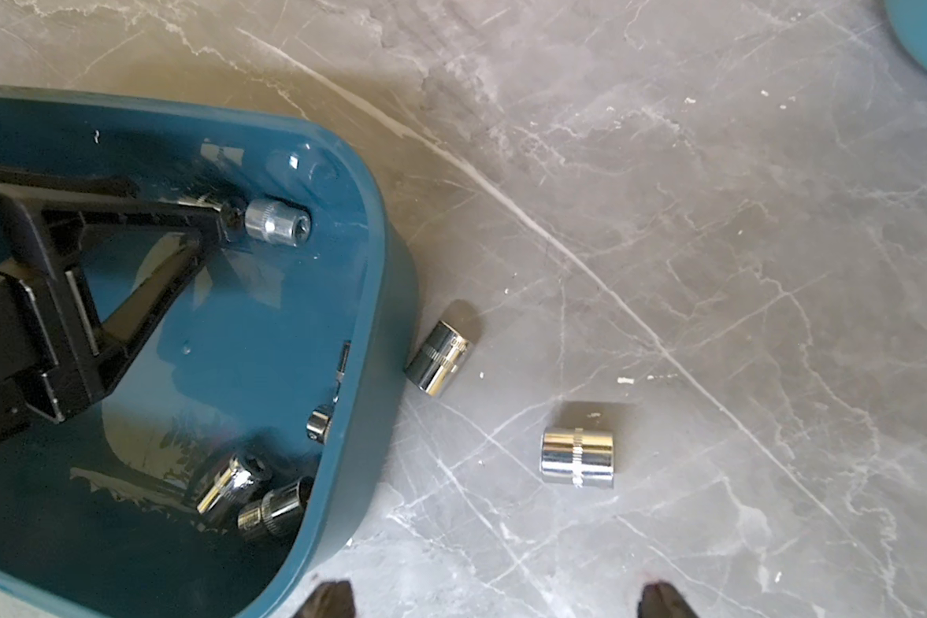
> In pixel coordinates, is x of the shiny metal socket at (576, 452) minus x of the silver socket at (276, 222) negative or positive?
positive
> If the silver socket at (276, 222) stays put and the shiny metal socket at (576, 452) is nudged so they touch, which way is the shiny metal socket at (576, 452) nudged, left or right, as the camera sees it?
left
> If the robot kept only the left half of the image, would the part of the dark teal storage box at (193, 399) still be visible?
yes
